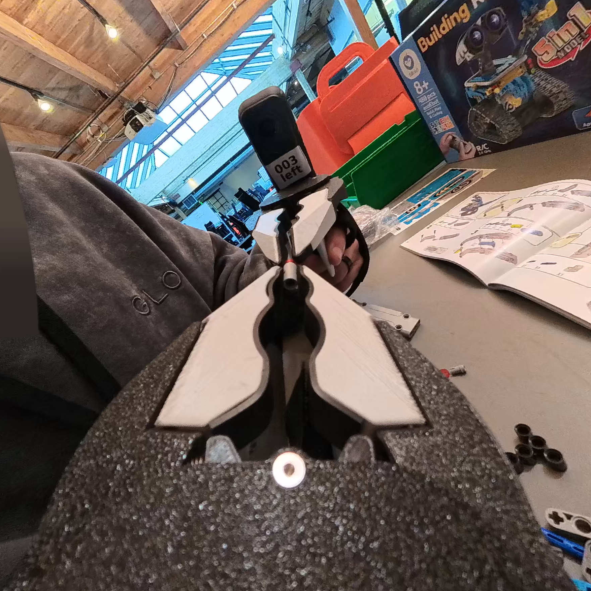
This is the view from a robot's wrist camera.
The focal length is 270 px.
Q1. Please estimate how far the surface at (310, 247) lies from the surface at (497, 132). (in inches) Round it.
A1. Around 18 in

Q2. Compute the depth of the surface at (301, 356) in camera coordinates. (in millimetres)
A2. Around 351 mm

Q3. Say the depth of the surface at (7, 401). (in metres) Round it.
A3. Around 0.18 m

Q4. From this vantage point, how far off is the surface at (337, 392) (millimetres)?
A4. Around 71 mm

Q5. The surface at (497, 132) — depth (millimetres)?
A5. Around 429 mm

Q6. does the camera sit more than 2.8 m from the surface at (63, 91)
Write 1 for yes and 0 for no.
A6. 1

